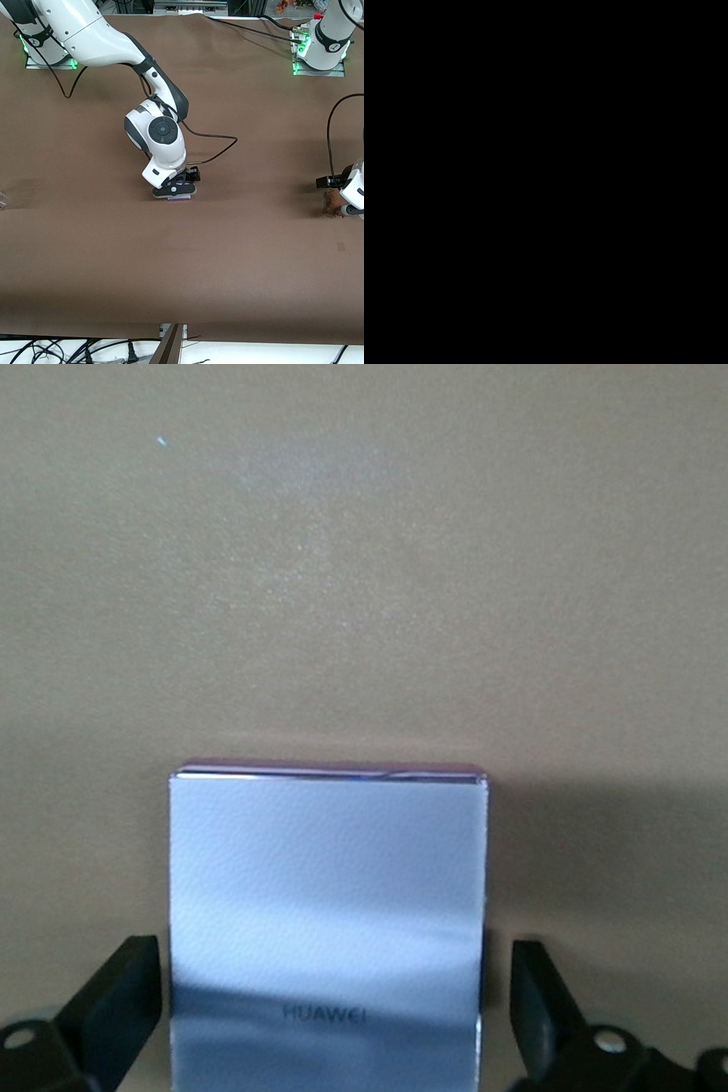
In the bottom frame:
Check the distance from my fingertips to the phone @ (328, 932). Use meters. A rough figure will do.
0.03 m

